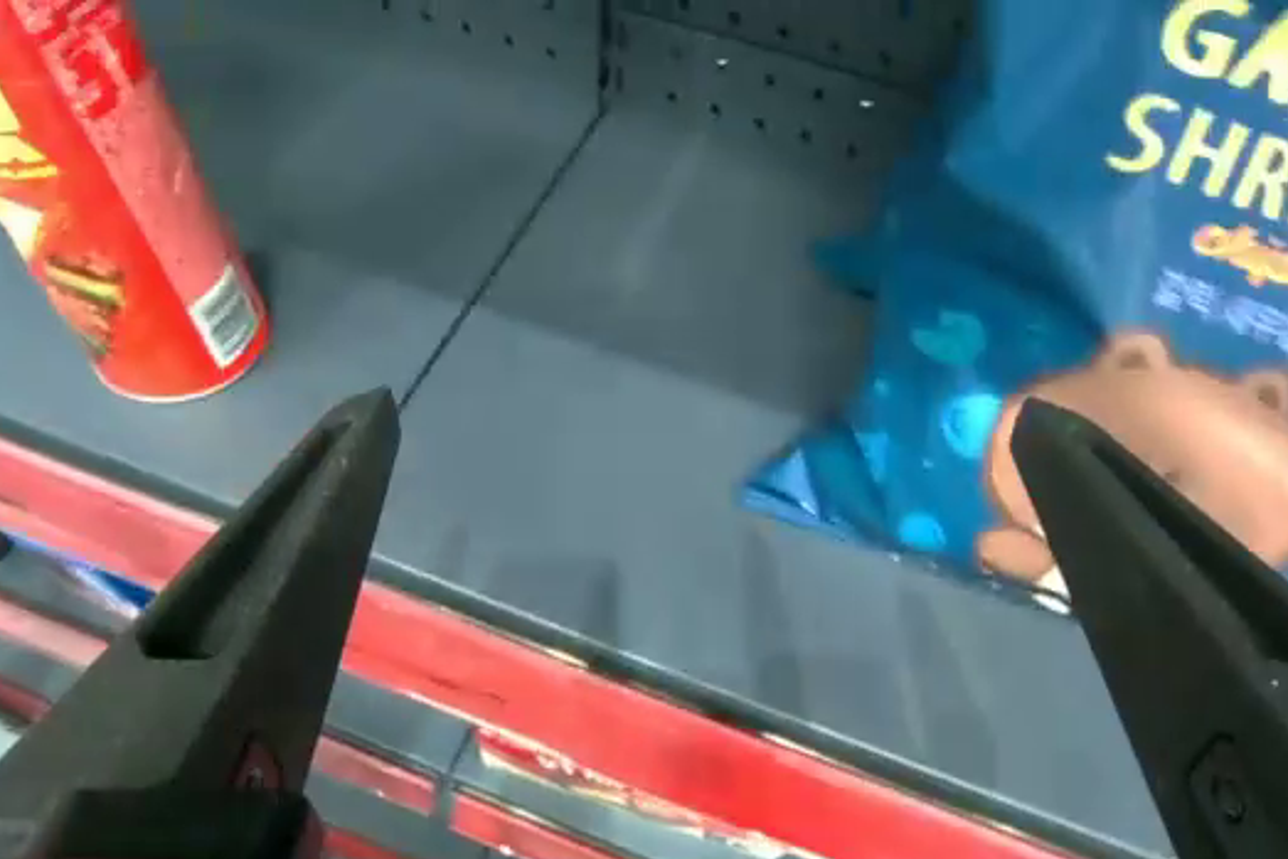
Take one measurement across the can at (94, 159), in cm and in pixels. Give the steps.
Actual size ≈ 6.5 cm
Edges: (2, 230), (167, 104)
Apparent size = √((167 − 2)² + (230 − 104)²) = 208 px
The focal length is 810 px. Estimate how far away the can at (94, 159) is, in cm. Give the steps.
Depth = focal length × actual size / apparent size = 810 × 6.5 / 208 = 25.3 cm
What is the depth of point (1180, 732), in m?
0.084
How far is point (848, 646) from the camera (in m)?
0.276
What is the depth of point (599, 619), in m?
0.274
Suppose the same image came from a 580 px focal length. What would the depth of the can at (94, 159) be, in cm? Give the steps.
Depth = focal length × actual size / apparent size = 580 × 6.5 / 208 = 18.1 cm
